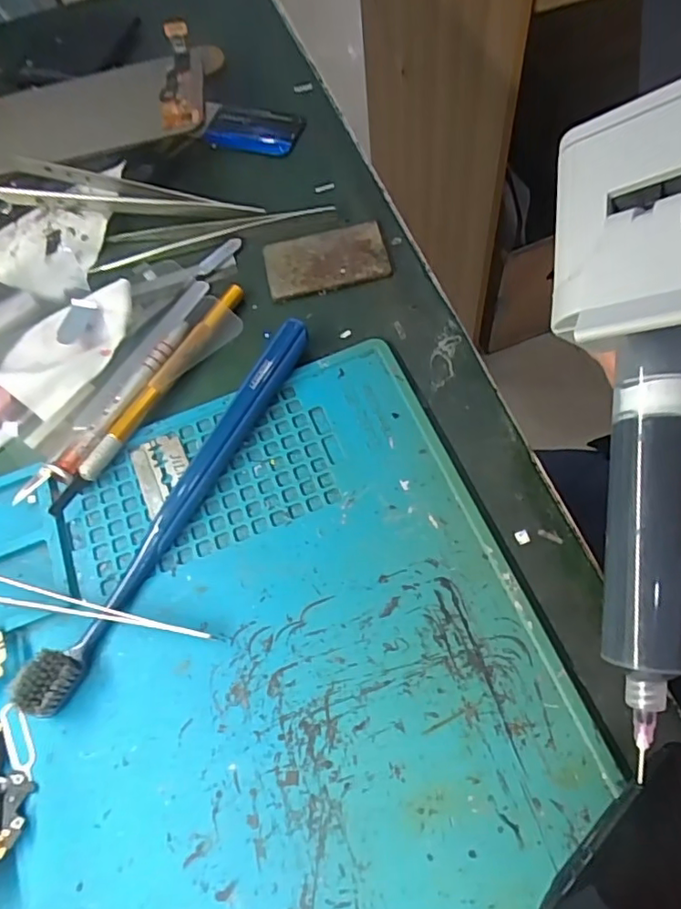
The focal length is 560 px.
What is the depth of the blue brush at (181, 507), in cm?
22.8
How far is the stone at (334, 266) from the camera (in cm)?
28.1
